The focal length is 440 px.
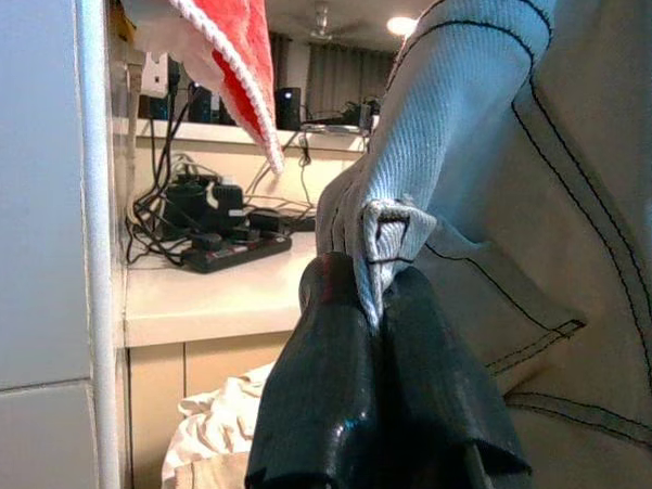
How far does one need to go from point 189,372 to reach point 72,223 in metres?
0.355

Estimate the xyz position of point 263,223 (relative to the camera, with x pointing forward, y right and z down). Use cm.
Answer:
(82.7, -11.8, -3.8)

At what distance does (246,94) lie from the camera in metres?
0.346

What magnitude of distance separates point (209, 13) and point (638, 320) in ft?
0.926

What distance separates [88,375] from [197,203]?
2.009 feet

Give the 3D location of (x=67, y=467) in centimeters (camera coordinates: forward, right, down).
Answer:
(25.8, -15.3, 13.2)

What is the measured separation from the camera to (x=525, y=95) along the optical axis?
0.104 metres

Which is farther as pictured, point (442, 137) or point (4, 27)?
point (4, 27)

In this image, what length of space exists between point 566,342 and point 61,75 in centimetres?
24.2

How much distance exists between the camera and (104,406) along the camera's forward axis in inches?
10.22

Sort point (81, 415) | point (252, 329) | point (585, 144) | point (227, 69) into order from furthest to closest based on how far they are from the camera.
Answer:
point (252, 329) > point (227, 69) > point (81, 415) > point (585, 144)

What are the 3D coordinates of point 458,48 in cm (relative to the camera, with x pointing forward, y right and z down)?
(8.5, 2.6, -3.9)

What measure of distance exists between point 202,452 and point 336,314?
35.8cm

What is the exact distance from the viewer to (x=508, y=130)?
0.105m

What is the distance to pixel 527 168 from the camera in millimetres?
108

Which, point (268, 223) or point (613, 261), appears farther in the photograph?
point (268, 223)

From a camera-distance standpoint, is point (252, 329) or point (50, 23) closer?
point (50, 23)

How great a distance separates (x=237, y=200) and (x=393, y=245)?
33.24 inches

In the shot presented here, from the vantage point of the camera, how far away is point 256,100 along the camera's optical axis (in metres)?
0.334

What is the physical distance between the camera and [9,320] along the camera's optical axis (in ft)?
0.736

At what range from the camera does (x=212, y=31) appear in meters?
0.276

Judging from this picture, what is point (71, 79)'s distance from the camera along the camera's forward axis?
215mm

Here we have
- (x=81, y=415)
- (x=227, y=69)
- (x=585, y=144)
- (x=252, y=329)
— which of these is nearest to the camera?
(x=585, y=144)
